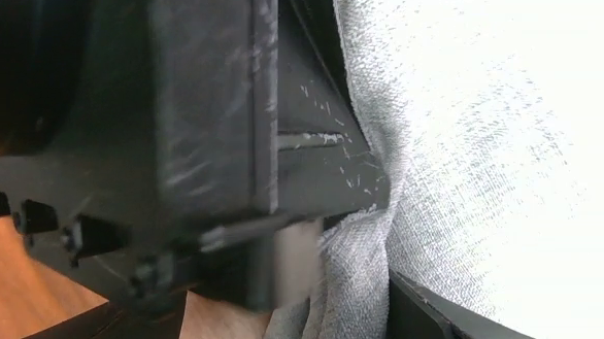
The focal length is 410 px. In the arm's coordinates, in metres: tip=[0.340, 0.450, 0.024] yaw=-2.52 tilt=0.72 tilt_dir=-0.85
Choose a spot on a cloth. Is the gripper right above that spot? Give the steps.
Cloth: pixel (476, 75)
Where the gripper would land: (279, 271)
Error right in the picture ≈ 0.067 m
Error up in the picture ≈ 0.069 m
Picture right, in the arm's axes = (cos(yaw), sin(yaw)) = (cos(-2.52), sin(-2.52)) = (-0.813, -0.582)
Picture up, in the arm's axes = (-sin(yaw), cos(yaw)) = (0.582, -0.813)
Move = error right * picture right + error up * picture up = 0.067 * (-0.813, -0.582) + 0.069 * (0.582, -0.813) = (-0.014, -0.095) m
Target = tip + move = (0.340, 0.450) + (-0.014, -0.095) = (0.326, 0.355) m
Length of the move = sqrt((-0.014)^2 + (-0.095)^2) = 0.096 m
Lined up (within 0.02 m)? 0.096 >= 0.02, so no
